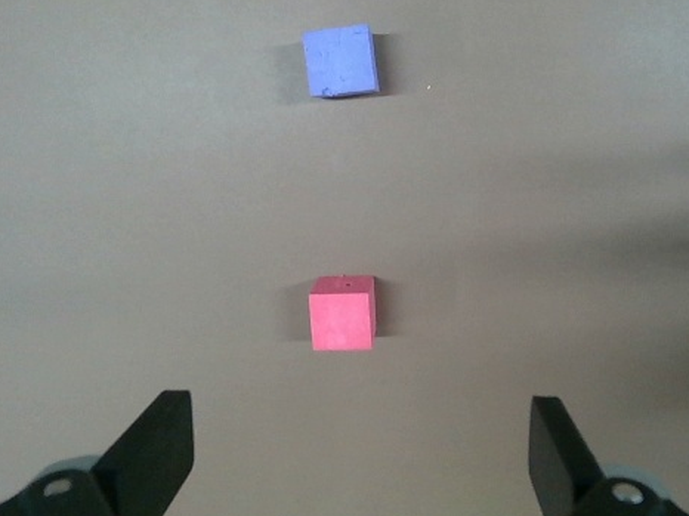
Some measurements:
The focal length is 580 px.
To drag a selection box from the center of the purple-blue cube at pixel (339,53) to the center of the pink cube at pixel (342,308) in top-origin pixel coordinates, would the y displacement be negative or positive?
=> positive
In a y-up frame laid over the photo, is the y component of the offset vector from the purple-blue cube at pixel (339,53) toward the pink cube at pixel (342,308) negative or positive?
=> negative
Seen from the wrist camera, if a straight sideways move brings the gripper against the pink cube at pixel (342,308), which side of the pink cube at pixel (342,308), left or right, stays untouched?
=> left
